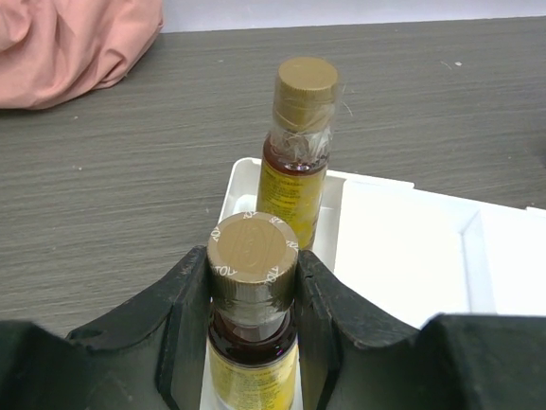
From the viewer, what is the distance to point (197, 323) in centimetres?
11.6

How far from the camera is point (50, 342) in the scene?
0.130 feet

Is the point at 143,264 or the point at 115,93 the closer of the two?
the point at 143,264

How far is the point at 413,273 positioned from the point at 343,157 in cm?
13.0

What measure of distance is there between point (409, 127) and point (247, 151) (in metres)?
0.167

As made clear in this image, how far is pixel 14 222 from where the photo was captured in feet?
1.003

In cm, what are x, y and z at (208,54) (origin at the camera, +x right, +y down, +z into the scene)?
(-7.6, -17.6, 47.8)

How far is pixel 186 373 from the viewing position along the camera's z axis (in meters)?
0.099

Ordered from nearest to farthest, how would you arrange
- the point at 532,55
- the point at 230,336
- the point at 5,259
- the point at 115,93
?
the point at 230,336, the point at 5,259, the point at 115,93, the point at 532,55

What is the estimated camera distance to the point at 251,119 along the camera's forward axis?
1.329 ft

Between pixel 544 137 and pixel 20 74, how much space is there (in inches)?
20.05

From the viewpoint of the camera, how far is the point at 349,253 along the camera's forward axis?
0.300 metres

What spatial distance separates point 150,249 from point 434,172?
256mm

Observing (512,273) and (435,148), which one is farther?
(435,148)

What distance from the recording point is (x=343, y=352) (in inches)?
2.60

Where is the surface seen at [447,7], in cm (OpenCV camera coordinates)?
(24.4, -27.8, 58.3)

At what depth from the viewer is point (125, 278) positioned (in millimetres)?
283

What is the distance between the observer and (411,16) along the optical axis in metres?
0.581

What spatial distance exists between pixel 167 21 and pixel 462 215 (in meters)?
0.424

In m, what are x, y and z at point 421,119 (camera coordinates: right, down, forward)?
(0.152, -0.087, 0.425)

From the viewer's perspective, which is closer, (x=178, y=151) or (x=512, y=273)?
(x=512, y=273)

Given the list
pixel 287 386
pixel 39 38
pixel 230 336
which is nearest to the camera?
pixel 230 336

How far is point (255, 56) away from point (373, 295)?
0.322m
